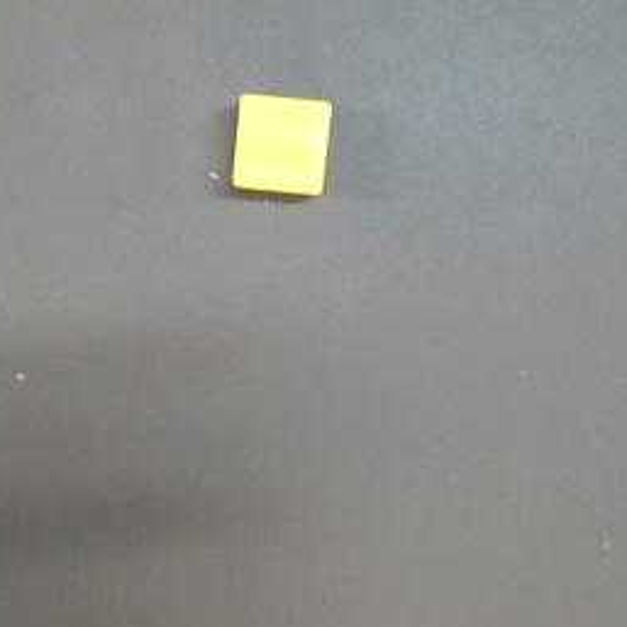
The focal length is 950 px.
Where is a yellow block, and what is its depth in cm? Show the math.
Pixel: (284, 132)
Edge pixels: (277, 190), (286, 98)
Size in the image = sqrt((286 - 277)^2 + (190 - 98)^2) = 92 px
True size ≈ 4.8 cm
Distance from the camera = focal length * true size / size in the image = 950 * 4.8 / 92 = 49.6 cm
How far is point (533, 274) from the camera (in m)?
0.567
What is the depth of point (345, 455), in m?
0.600
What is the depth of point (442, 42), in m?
0.535
